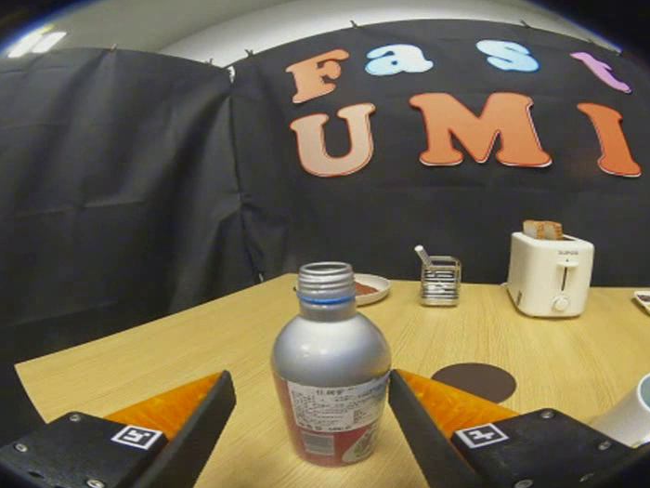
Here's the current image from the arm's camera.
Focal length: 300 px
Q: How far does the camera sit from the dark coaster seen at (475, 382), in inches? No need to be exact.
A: The dark coaster seen at (475, 382) sits about 11 in away.
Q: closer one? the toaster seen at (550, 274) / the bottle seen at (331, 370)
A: The bottle, I think.
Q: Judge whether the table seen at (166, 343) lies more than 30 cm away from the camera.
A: Yes.
